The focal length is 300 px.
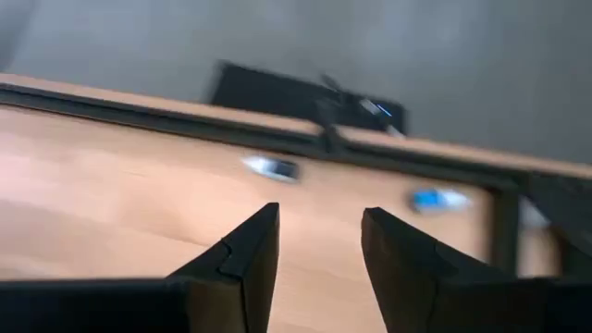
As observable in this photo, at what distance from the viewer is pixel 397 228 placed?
8.2cm

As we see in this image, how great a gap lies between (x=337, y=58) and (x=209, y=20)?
489 millimetres

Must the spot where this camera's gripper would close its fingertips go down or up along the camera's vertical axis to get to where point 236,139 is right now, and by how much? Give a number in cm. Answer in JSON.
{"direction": "up", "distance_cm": 4.3}

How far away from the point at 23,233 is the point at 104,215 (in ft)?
0.282

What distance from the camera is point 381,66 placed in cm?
107.7

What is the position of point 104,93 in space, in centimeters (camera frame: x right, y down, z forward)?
(-20.5, -7.7, 32.4)

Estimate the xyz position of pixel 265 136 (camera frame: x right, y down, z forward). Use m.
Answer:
(-0.026, -0.027, 0.285)

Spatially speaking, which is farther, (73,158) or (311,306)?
(73,158)

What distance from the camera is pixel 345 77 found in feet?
3.476

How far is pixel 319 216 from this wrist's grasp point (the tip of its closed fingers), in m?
0.170

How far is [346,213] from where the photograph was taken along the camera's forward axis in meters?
0.275

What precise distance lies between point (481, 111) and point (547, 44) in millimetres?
346

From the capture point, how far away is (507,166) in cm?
26.0

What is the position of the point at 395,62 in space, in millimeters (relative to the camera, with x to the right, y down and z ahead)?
(369, -372, 1085)

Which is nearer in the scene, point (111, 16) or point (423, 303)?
point (423, 303)

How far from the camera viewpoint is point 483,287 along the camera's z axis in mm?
47

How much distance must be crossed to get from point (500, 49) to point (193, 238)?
122.5 cm

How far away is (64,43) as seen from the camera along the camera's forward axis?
3.552 feet

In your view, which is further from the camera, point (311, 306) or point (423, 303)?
point (311, 306)

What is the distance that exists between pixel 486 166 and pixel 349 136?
121 mm

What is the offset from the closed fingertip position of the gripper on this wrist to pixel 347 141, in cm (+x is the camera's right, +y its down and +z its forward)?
(3.7, -3.9, 15.9)

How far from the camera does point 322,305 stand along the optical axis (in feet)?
0.851

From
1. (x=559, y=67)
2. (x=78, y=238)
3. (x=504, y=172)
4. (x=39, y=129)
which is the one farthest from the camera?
(x=559, y=67)

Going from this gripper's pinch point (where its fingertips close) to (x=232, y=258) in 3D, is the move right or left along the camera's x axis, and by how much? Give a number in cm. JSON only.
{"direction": "left", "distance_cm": 2.4}

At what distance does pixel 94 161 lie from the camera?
309 mm

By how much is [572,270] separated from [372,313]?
0.158 meters

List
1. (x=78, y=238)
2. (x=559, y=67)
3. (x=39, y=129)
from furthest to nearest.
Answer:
(x=559, y=67) → (x=39, y=129) → (x=78, y=238)
